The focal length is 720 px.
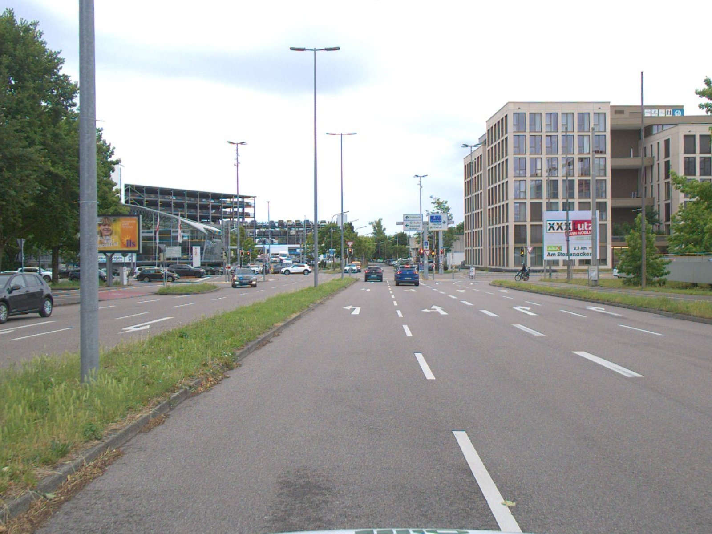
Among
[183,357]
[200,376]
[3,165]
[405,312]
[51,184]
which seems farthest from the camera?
[51,184]

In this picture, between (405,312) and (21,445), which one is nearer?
(21,445)

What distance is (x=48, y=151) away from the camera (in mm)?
54089

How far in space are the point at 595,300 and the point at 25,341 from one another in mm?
22681

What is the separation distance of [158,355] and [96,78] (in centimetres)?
431

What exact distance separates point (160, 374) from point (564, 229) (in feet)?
200

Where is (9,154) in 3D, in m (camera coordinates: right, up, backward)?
(-20.15, 6.22, -42.27)

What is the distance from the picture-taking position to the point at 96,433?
5.84 meters

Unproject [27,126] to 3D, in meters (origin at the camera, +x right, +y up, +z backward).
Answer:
(-23.01, 9.42, -50.86)

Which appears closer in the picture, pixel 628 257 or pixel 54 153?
pixel 628 257

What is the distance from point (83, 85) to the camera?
7.88m

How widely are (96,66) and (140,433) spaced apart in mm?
3901

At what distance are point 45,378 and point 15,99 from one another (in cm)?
4423

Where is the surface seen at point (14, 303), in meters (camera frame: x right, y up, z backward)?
(-10.28, -1.06, -21.92)

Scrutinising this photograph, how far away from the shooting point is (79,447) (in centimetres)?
554

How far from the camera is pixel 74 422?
5.60 m

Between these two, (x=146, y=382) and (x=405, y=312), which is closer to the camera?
(x=146, y=382)

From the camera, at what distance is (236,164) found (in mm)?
77497

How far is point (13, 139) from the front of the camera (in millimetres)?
45090

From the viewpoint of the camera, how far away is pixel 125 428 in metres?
6.28

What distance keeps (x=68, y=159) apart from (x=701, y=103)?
43550 mm

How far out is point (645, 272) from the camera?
38778mm

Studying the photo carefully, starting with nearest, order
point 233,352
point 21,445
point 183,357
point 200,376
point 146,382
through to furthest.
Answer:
point 21,445
point 146,382
point 200,376
point 183,357
point 233,352
